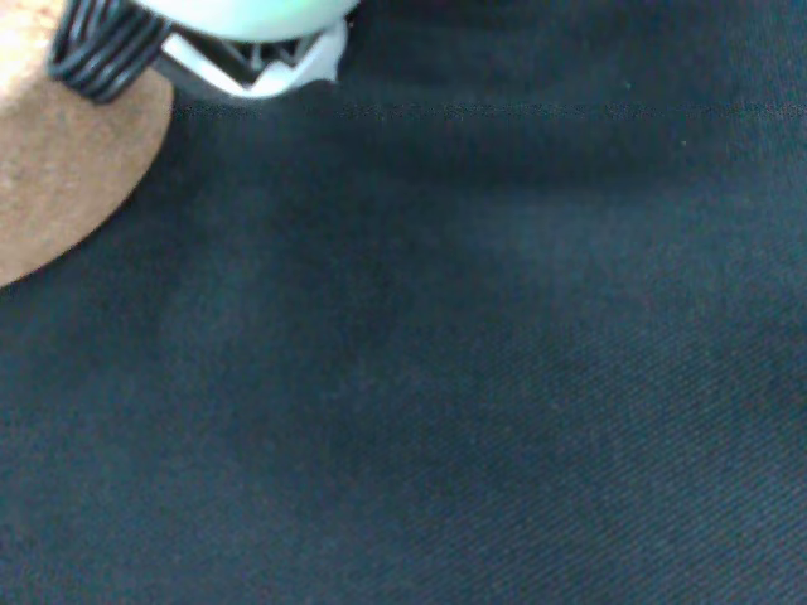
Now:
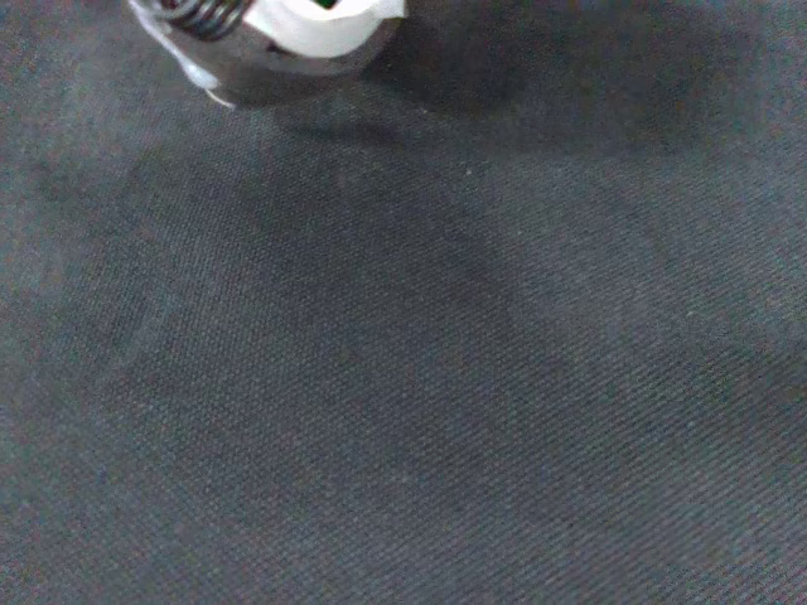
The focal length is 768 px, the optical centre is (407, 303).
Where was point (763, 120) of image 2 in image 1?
out of view
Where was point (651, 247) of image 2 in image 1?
out of view
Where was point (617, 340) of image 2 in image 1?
out of view
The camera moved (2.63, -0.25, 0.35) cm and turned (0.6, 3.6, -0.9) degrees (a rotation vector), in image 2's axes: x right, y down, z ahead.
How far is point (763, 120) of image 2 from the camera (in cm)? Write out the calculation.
In image 1: out of view, so can't triangulate
Depth ≈ 12.9 cm
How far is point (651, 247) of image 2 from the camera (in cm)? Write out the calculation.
In image 1: out of view, so can't triangulate
Depth ≈ 11.6 cm
